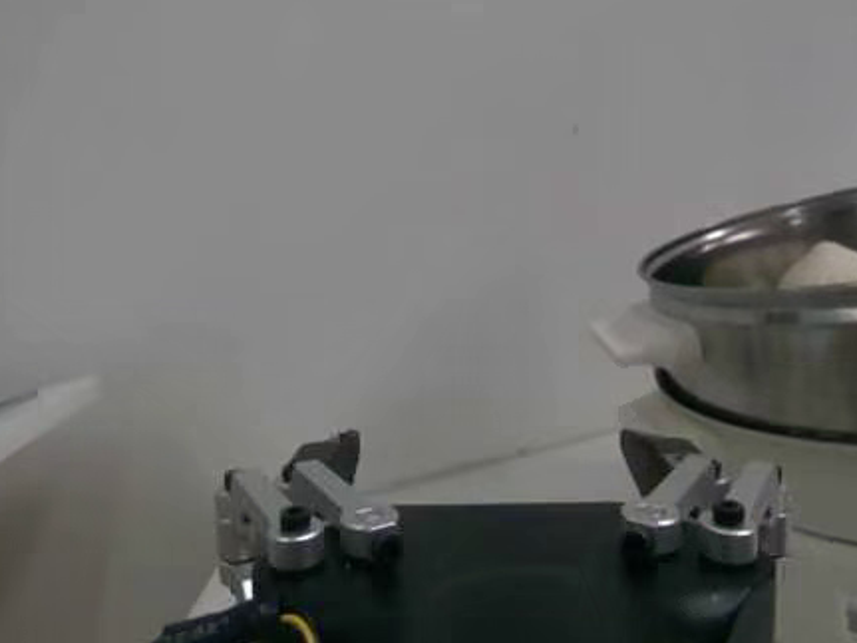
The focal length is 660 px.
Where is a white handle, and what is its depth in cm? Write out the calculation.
Position in the image: (643, 339)
Endpoints: (610, 356), (688, 325)
Apparent size = √((688 − 610)² + (356 − 325)²) = 84 px
Real size ≈ 4.3 cm
Distance from the camera = focal length × real size ÷ apparent size = 660 × 4.3 ÷ 84 = 33.8 cm
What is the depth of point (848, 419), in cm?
28.0
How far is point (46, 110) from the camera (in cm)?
64.0
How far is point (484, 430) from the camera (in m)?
0.71
